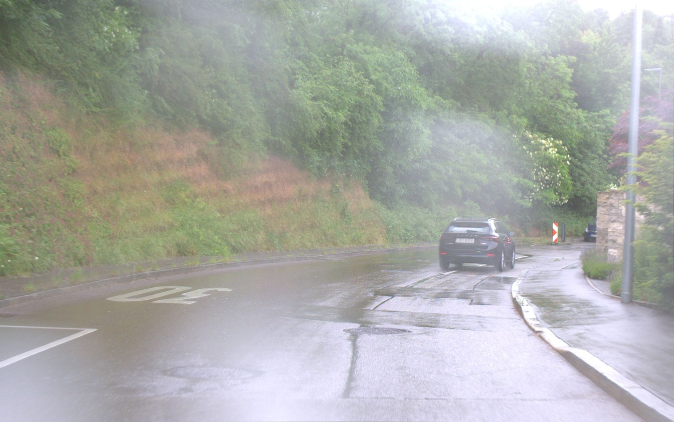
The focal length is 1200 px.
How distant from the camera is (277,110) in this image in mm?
42550

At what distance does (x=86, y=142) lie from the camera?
27.8 m

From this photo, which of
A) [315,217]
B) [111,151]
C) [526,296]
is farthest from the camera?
[315,217]

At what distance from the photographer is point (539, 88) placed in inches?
2838

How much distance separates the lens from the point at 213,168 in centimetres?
3616

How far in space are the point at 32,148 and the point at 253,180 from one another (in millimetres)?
15310

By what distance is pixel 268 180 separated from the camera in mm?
40326

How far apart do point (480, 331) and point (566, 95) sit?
6509 centimetres

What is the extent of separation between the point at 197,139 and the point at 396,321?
70.9ft

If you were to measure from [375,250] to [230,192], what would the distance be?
27.8ft

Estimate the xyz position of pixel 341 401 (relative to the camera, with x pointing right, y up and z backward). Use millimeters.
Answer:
(47, -1461, -9090)

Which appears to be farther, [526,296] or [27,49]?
[27,49]

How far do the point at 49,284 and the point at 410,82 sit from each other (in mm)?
36235

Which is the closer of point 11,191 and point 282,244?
point 11,191

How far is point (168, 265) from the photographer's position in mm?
24404

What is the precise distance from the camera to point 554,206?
246ft

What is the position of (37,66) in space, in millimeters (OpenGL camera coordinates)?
(-6726, 3158, -27253)

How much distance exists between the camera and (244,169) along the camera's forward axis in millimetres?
37127

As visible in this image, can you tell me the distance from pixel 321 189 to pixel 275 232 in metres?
6.67

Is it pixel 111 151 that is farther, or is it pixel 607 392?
pixel 111 151

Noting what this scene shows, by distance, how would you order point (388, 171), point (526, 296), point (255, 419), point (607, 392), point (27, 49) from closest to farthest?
point (255, 419), point (607, 392), point (526, 296), point (27, 49), point (388, 171)

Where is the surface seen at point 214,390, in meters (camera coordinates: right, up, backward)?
(-0.94, -1.43, -9.44)

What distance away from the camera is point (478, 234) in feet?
106
